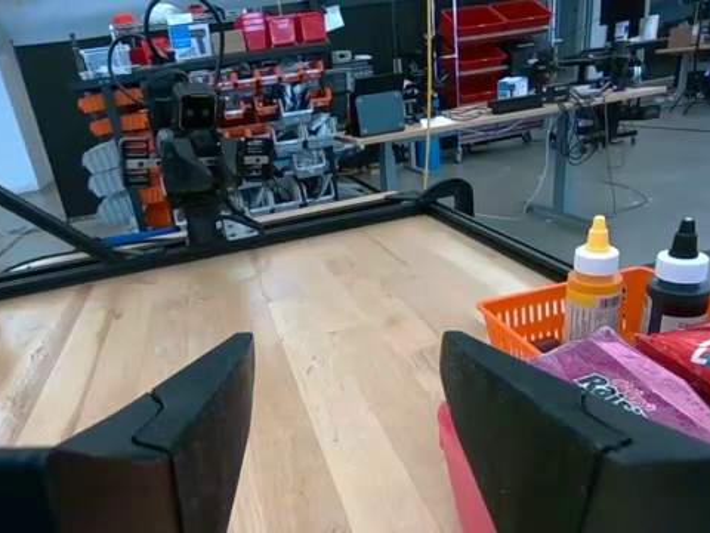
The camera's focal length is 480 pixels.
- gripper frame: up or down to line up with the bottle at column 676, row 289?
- Down
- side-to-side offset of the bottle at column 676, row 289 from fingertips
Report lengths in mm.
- Right 235 mm
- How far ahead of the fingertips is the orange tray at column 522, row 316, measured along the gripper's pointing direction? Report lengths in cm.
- 24.8 cm
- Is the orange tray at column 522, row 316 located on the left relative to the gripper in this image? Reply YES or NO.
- NO
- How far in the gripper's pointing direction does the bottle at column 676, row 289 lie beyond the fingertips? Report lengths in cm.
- 18.9 cm
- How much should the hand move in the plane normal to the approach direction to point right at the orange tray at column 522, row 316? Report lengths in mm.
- Right 167 mm; down 113 mm
